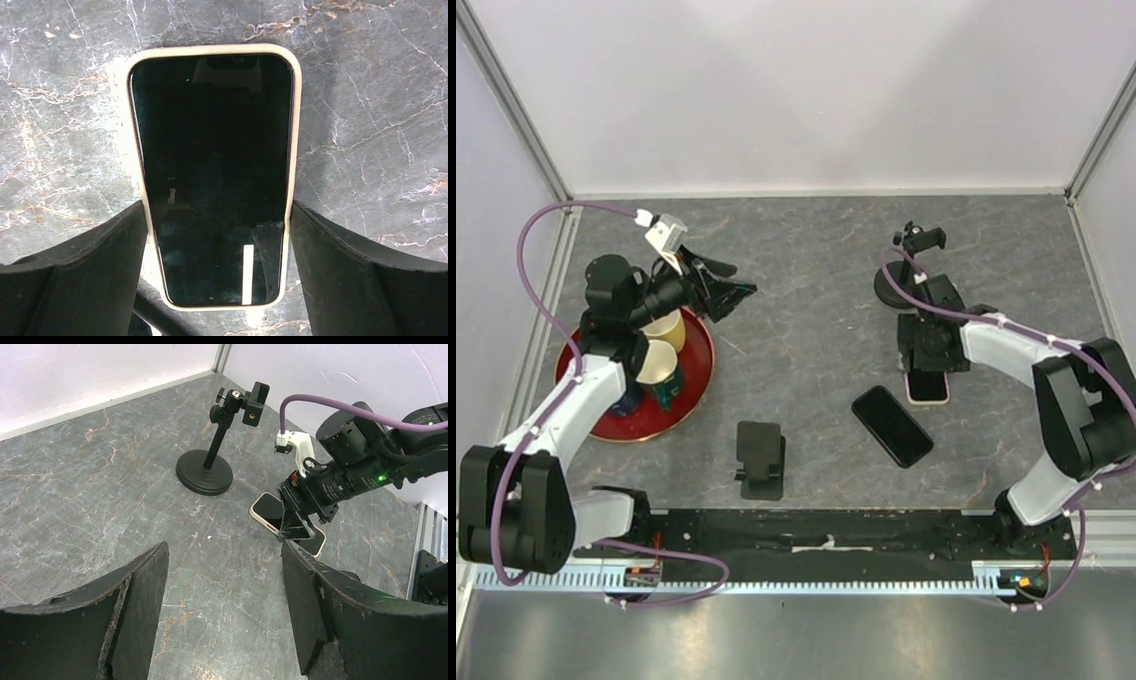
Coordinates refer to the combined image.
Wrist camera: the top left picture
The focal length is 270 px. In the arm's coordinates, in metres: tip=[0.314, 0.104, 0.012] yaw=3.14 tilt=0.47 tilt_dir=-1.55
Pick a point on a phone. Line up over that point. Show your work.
Phone: pixel (213, 161)
Where the gripper would land: (219, 206)
Error right in the image ≈ -0.002 m
Error up in the image ≈ 0.029 m
Image right, in the arm's axes = (cos(yaw), sin(yaw)) = (cos(3.14), sin(3.14)) = (-1.000, 0.002)
Image up, in the arm's axes = (-sin(yaw), cos(yaw)) = (-0.002, -1.000)
Move = error right × image right + error up × image up = -0.002 × (-1.000, 0.002) + 0.029 × (-0.002, -1.000) = (0.002, -0.029) m
Goal = tip + move = (0.314, 0.104) + (0.002, -0.029) = (0.316, 0.075) m
Distance to move = √(0.002² + (-0.029)²) = 0.029 m
Lined up before the move (within 0.02 m)? 0.029 ≥ 0.02, so no
